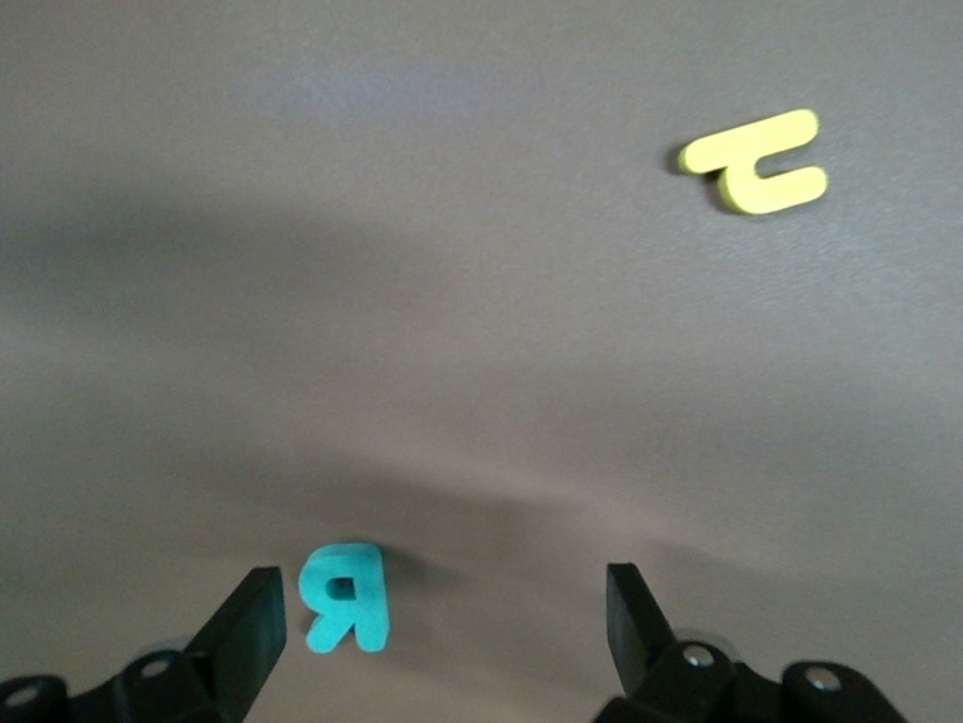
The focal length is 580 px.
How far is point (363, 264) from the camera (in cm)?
16.6
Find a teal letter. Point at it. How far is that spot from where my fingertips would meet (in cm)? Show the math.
Where the fingertips would meet: pixel (446, 576), depth ~ 16.4 cm
Teal letter: pixel (342, 576), depth ~ 17.8 cm
Forward = object depth - fingertip depth = 17.8 - 16.4 = 1.4 cm
Right of the fingertips ~ -3.3 cm
Down from the fingertips ~ 0.5 cm
Straight-line distance = sqrt(forward**2 + right**2 + down**2) = sqrt(1.4**2 + (-3.3)**2 + 0.5**2) = 3.6 cm
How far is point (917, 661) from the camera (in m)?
0.189
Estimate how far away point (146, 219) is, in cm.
16.5
